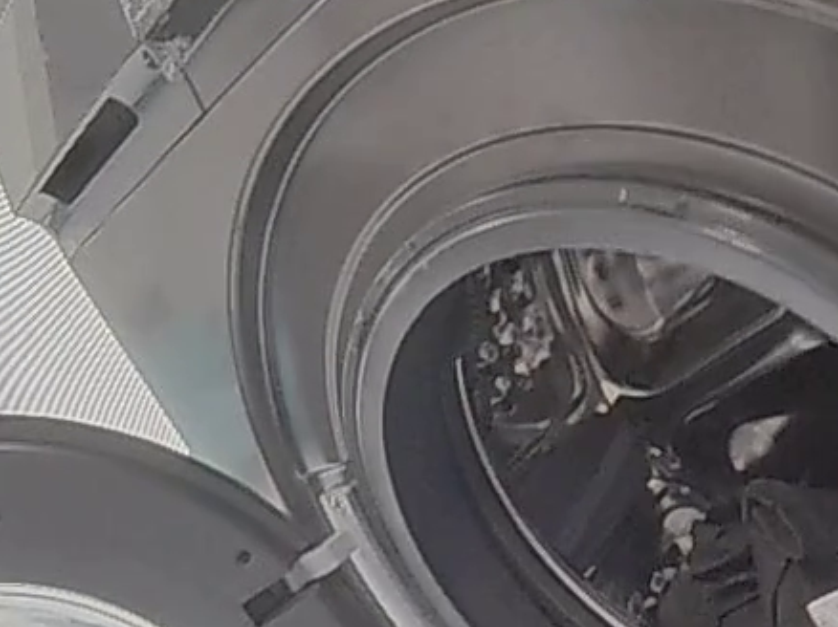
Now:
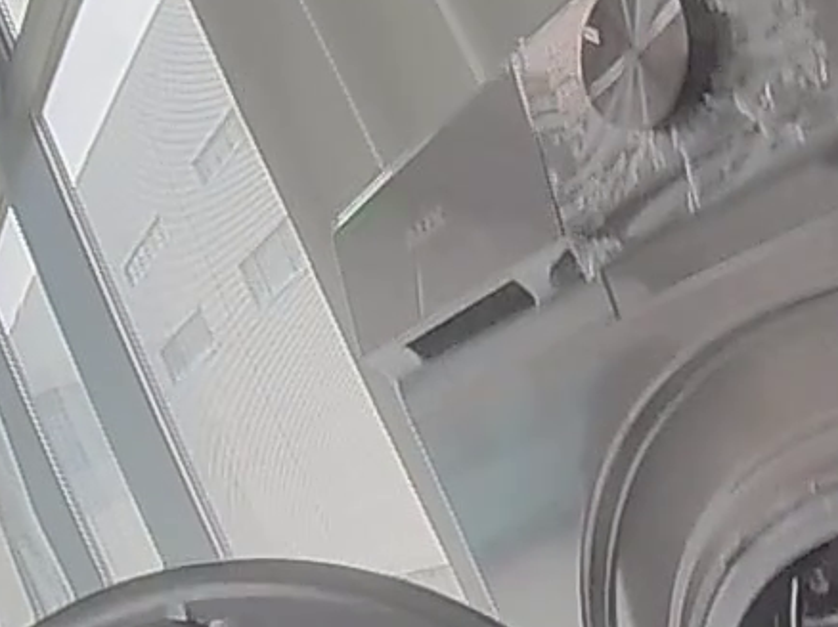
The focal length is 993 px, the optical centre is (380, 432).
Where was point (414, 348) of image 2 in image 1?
[50, 192]
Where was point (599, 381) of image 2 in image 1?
[209, 187]
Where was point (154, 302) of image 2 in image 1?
out of view
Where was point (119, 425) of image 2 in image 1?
out of view
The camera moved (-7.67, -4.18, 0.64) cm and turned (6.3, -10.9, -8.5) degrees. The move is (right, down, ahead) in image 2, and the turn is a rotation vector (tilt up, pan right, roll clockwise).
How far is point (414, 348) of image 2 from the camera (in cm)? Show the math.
Match in image 1: (50, 192)
Lens distortion: too large to triangulate
Depth: about 54.8 cm
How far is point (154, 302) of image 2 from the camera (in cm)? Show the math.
Match in image 1: out of view, so can't triangulate
Depth: about 255.6 cm
